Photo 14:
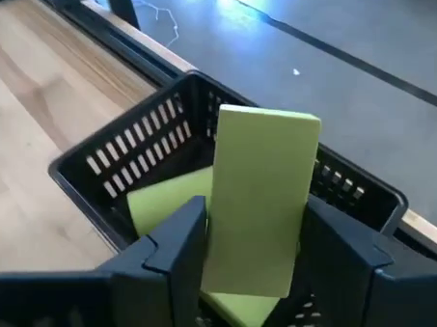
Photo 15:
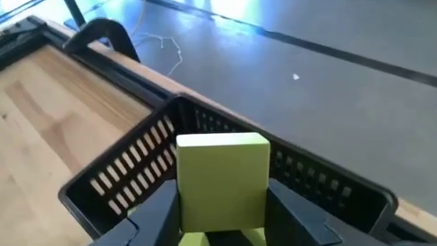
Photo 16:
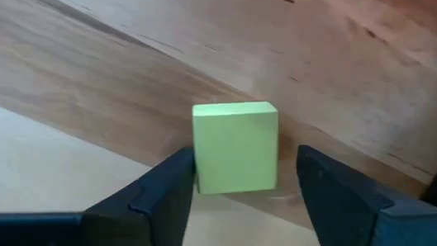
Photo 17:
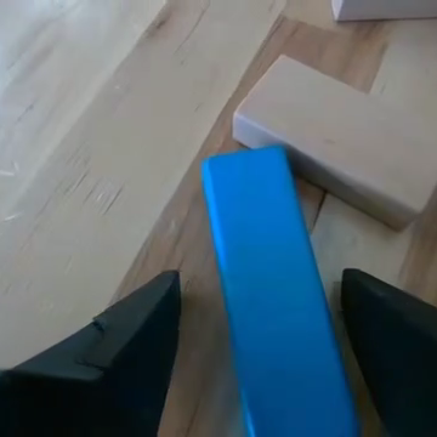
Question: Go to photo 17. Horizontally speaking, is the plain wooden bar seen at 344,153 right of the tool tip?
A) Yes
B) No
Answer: A

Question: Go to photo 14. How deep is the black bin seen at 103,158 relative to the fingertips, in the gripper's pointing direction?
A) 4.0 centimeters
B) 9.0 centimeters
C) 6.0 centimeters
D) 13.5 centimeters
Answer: B

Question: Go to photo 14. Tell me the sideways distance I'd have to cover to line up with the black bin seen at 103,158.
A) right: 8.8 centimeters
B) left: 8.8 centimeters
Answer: B

